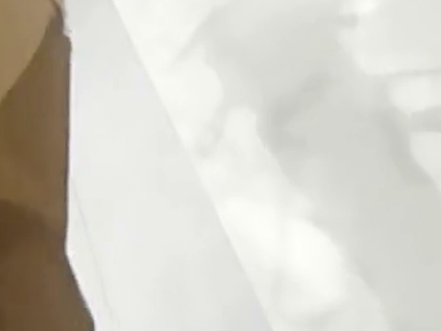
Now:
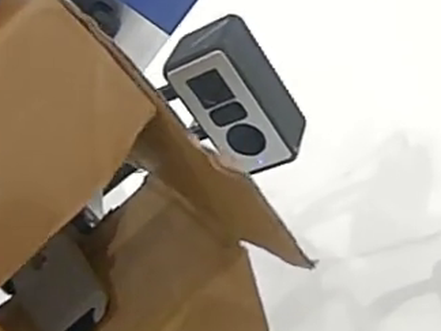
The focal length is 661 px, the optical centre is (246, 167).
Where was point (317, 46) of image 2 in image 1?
out of view
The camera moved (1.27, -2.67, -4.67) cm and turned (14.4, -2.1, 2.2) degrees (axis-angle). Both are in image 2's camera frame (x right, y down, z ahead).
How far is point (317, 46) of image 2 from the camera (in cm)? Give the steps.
Same point in image 1: out of view, so can't triangulate
Estimated depth: about 51.0 cm
